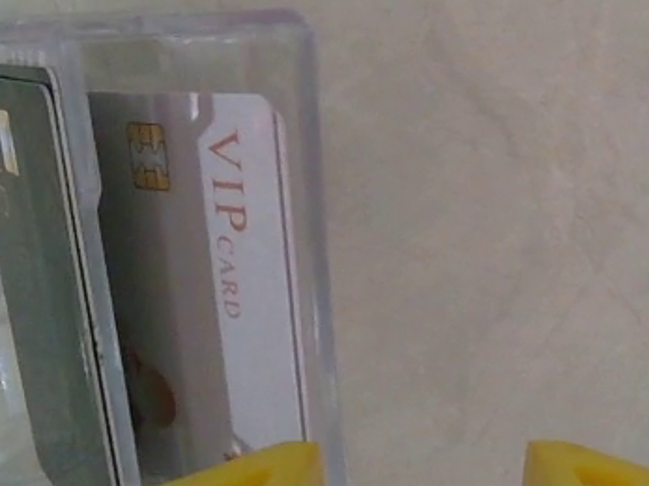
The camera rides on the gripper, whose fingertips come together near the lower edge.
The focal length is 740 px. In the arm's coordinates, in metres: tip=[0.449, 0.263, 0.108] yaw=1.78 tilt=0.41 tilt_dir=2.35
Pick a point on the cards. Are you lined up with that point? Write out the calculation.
Cards: pixel (206, 316)
Where the gripper would land: (294, 275)
Gap right in the image ≈ -0.022 m
Gap up in the image ≈ 0.010 m (measured parallel to the ground, though from here the point appears below the landing spot)
Image right, in the arm's axes = (cos(yaw), sin(yaw)) = (cos(1.78), sin(1.78)) = (-0.208, 0.978)
Image up, in the arm's axes = (-sin(yaw), cos(yaw)) = (-0.978, -0.208)
Move = gap right * image right + gap up * image up = -0.022 * (-0.208, 0.978) + 0.010 * (-0.978, -0.208) = (-0.005, -0.024) m
Target = tip + move = (0.449, 0.263) + (-0.005, -0.024) = (0.444, 0.239) m
Distance to move = sqrt((-0.005)^2 + (-0.024)^2) = 0.025 m
Lined up (within 0.02 m)? 0.025 >= 0.02, so no
